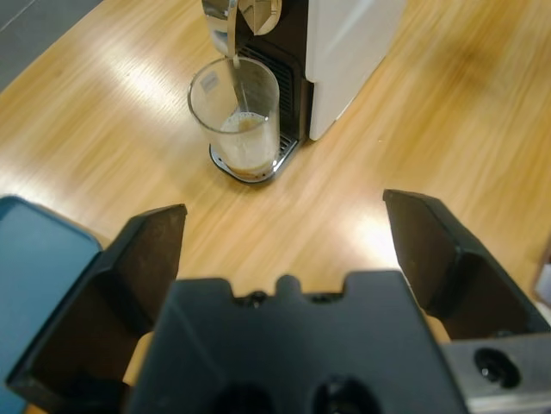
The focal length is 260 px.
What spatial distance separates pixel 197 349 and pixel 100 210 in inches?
12.65

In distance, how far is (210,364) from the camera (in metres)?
0.044

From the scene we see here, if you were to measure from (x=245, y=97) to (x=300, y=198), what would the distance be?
12.0 centimetres

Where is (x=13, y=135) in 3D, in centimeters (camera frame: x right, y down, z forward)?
(-35.9, -11.7, 32.9)

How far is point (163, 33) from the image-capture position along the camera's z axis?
0.366 m

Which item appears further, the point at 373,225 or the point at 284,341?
the point at 373,225

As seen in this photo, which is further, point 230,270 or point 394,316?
point 230,270

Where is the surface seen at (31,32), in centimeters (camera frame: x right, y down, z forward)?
(-147.2, -112.5, 140.8)

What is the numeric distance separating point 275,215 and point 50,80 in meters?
0.379

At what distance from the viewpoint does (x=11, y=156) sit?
321 mm

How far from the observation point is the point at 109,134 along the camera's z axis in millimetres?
323

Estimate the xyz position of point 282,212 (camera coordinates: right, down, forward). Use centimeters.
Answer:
(0.2, -1.3, 28.9)

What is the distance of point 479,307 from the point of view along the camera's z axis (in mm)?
71

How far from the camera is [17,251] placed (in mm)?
287

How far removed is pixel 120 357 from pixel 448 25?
0.511 metres

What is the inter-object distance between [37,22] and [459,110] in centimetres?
227.4

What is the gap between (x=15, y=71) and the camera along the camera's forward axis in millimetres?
1332

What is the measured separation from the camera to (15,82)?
35.4 centimetres

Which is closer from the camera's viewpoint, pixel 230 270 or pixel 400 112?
pixel 230 270

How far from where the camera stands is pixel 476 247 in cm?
7.2

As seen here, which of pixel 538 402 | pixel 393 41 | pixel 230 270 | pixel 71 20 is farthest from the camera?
pixel 71 20

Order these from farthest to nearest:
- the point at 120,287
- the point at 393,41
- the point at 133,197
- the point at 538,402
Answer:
the point at 393,41 > the point at 133,197 > the point at 120,287 > the point at 538,402

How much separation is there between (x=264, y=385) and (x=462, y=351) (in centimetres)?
3.8
